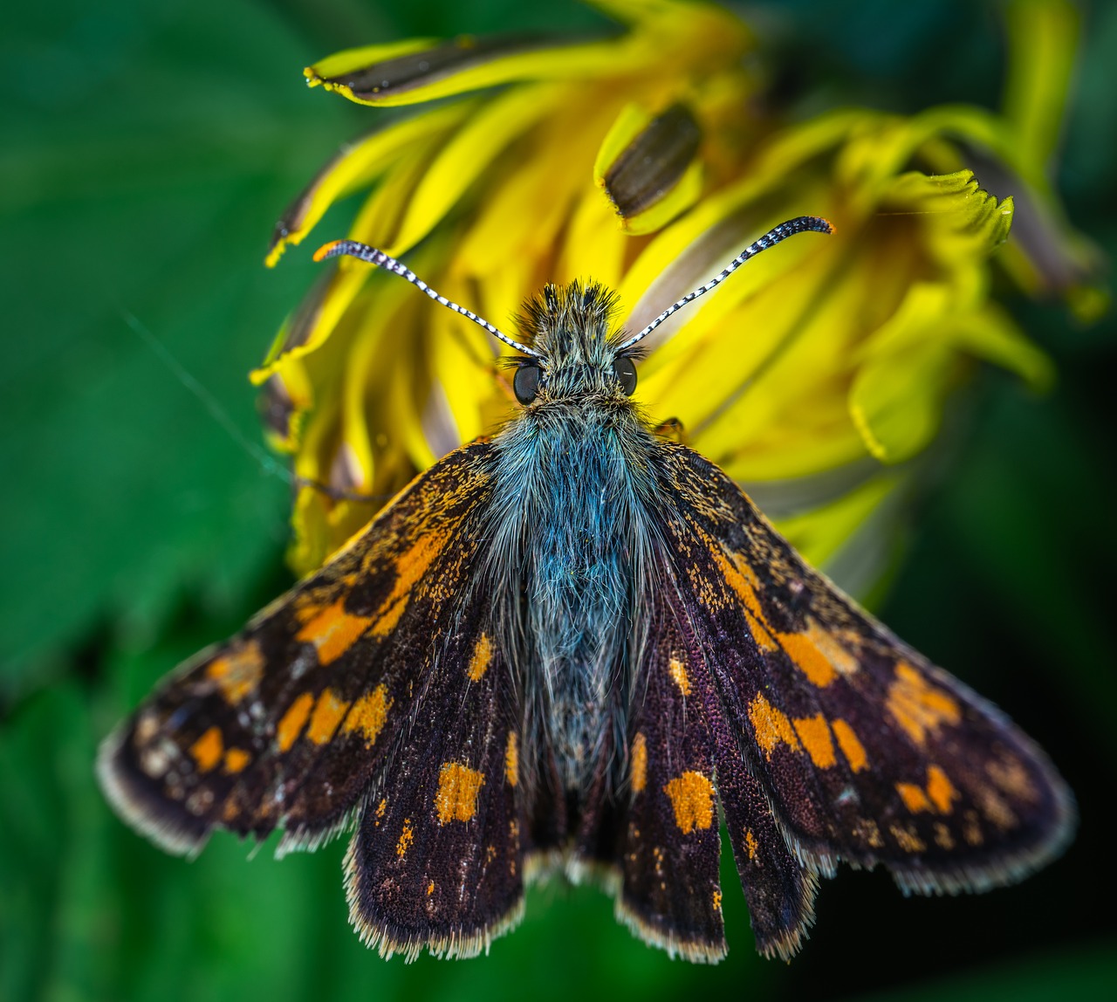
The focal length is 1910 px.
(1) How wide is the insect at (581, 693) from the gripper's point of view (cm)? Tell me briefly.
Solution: To grasp the insect at (581, 693), the gripper must open about 2.3 centimeters.
